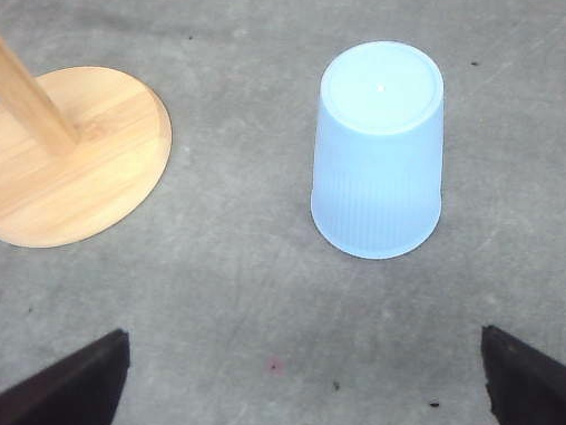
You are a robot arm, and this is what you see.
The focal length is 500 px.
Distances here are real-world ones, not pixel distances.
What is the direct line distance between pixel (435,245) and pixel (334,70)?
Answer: 5.1 inches.
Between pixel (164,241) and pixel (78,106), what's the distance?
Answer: 5.1 inches.
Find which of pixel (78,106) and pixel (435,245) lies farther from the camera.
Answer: Pixel (78,106).
